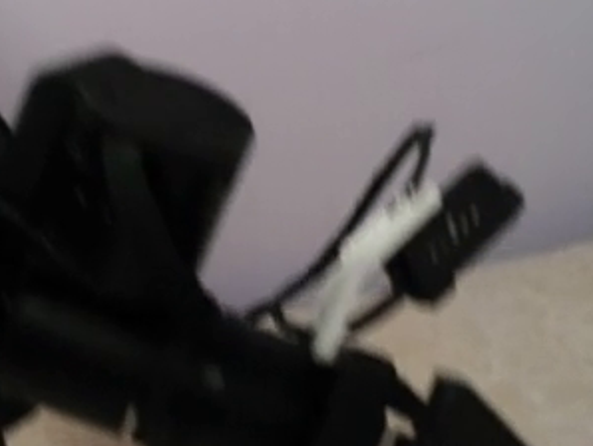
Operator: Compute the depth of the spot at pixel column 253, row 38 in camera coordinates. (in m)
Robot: 0.764 m
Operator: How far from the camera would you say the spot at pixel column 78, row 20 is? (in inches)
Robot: 28.0 in
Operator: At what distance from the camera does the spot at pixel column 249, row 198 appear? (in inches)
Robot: 31.2 in
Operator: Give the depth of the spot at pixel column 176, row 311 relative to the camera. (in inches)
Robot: 12.6 in
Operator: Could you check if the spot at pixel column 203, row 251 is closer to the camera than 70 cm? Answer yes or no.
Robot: yes
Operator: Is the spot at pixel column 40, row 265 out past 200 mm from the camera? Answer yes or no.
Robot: yes
